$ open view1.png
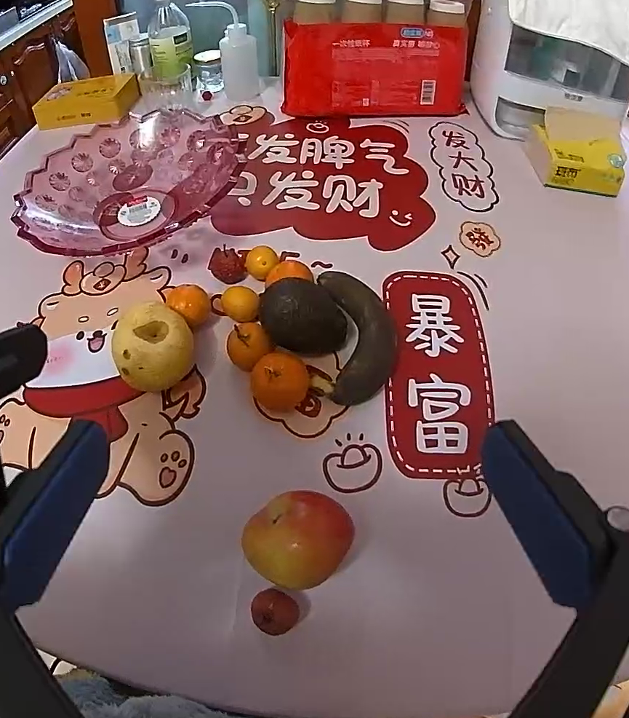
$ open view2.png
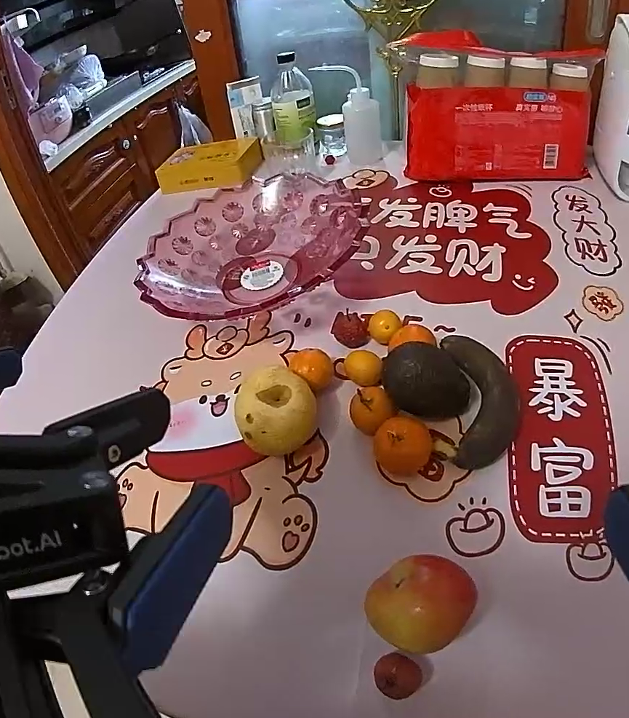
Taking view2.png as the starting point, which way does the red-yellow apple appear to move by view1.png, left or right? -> left
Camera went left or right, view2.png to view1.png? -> right
